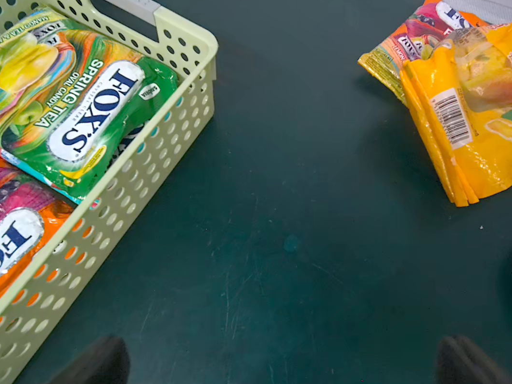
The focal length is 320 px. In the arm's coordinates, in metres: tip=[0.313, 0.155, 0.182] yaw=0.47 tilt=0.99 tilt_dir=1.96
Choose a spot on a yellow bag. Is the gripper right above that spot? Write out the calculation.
Yellow bag: at (499, 115)
Going straight down, the gripper lands at: (249, 365)
Error right in the image ≈ 0.216 m
Error up in the image ≈ 0.187 m
Image right, in the arm's axes = (cos(yaw), sin(yaw)) = (cos(0.47), sin(0.47)) = (0.892, 0.453)
Image up, in the arm's axes = (-sin(yaw), cos(yaw)) = (-0.453, 0.892)
Move = error right × image right + error up × image up = 0.216 × (0.892, 0.453) + 0.187 × (-0.453, 0.892) = (0.108, 0.265) m
New position = tip + move = (0.313, 0.155) + (0.108, 0.265) = (0.421, 0.420) m
Distance to move = √(0.108² + 0.265²) = 0.286 m
Lined up (within 0.02 m)? 0.286 ≥ 0.02, so no
